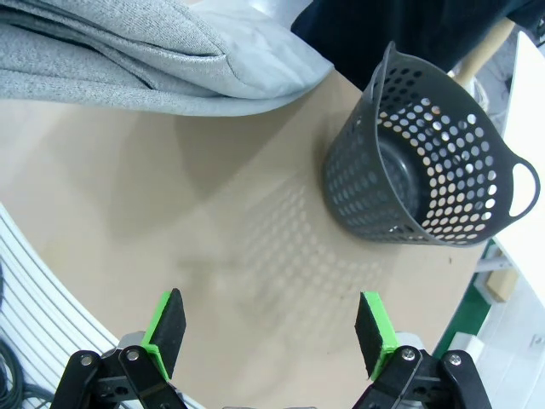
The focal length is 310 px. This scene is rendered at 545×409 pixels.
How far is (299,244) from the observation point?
45.6cm

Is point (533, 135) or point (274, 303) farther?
point (533, 135)

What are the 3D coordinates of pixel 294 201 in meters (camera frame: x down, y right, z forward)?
(-0.018, 0.033, 0.467)

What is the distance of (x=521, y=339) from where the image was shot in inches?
45.77

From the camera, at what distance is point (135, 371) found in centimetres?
8.1

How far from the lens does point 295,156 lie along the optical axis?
1.583 feet

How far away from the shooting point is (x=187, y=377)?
383 mm

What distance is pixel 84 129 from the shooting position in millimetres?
416

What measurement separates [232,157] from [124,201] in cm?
17.5

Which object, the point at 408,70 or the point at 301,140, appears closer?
the point at 408,70

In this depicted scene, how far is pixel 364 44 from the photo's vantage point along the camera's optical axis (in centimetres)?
47.7

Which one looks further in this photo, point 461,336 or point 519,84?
point 461,336

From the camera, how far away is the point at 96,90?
16.5 centimetres

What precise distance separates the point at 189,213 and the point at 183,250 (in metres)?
0.05

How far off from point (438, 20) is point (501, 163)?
250mm

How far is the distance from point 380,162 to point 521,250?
0.63 metres

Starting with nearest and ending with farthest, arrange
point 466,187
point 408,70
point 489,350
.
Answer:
point 408,70
point 466,187
point 489,350

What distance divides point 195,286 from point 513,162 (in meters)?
0.47

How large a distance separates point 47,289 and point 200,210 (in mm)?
368

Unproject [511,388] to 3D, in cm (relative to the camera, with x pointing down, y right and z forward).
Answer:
(89.6, 122.4, 104.1)

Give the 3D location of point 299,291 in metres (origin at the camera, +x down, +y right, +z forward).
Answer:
(0.115, 0.039, 0.442)

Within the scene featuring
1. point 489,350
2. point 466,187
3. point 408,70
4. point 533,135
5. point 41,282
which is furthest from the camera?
point 489,350

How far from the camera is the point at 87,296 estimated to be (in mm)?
373
